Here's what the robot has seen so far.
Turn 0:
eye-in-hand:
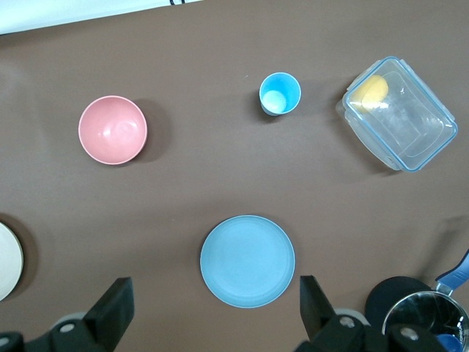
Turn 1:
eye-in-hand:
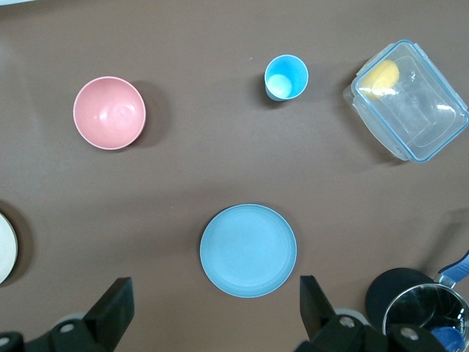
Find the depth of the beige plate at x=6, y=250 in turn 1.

58.2 centimetres

